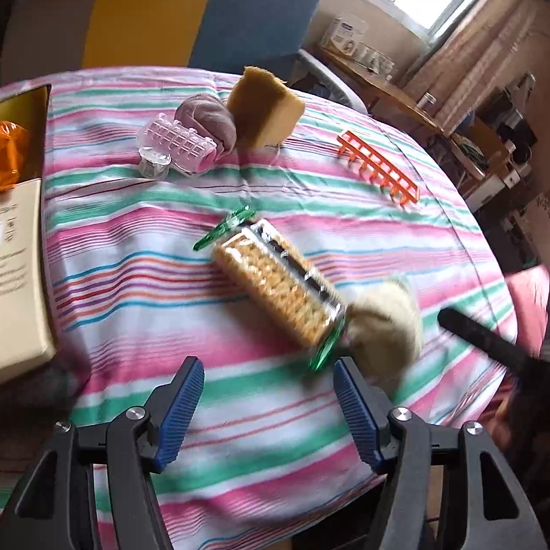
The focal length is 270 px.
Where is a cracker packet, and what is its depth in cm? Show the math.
Position in the image: (251, 252)
Edges: (219, 223), (336, 341)
Size in the image = √((336 - 219)² + (341 - 223)²) = 166 px
True size ≈ 10.6 cm
Depth = focal length · true size / size in the image = 270 · 10.6 / 166 = 17.2 cm
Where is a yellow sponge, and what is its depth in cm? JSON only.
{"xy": [265, 110], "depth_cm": 20.4}
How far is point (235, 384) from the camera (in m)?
0.140
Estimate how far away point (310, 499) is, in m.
0.122
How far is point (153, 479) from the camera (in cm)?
10.0
